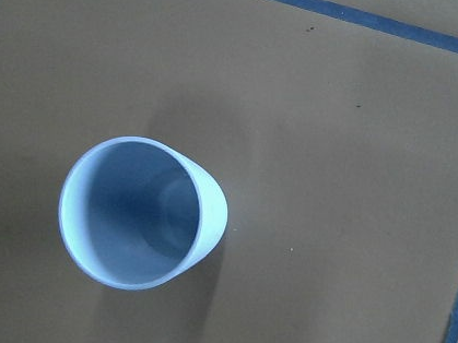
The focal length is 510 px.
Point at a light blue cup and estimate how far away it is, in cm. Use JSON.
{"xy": [143, 212], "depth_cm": 34.6}
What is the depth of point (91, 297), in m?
0.372
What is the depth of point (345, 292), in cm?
35.4
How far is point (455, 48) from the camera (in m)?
0.349
